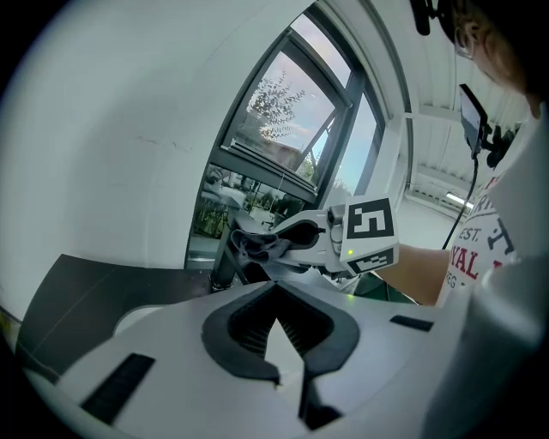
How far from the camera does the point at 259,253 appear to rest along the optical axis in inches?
6.99

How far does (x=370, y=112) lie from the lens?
3.419 ft

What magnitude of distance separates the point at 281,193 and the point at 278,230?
0.678 meters

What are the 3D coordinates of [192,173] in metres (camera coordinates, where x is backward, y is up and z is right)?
(-0.238, 0.095, -0.173)

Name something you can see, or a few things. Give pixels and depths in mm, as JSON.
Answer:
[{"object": "cloth", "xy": [253, 244], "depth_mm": 178}, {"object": "faucet", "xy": [225, 258], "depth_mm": 255}]

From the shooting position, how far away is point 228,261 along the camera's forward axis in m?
0.260

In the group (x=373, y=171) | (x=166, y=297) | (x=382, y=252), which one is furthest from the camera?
(x=373, y=171)

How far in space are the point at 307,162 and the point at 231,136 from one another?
1.742 ft

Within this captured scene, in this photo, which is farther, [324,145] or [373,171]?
[373,171]

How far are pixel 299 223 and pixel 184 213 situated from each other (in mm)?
249

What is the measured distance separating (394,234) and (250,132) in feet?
2.175

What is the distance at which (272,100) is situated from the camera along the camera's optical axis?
538 mm

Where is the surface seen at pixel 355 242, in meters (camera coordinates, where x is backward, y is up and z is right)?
(-0.128, -0.026, 0.089)

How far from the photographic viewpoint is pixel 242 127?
51.6 centimetres

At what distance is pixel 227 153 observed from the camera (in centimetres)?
50.2

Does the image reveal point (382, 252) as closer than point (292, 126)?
Yes

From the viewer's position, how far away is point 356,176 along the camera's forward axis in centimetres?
129.7

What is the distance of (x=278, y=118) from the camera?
0.599 meters
